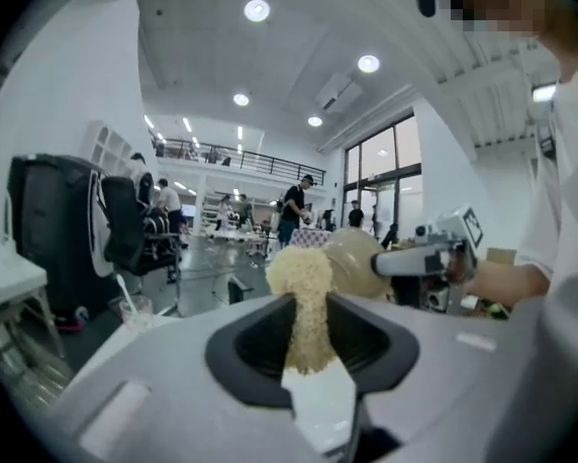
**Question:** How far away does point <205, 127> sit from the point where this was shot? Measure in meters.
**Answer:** About 5.340 m.

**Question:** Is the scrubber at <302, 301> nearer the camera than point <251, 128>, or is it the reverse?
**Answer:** Pretty sure it's the scrubber at <302, 301>.

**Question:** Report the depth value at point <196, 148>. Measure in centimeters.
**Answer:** Close to 532.6 cm.

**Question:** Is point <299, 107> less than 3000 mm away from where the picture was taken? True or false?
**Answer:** False.

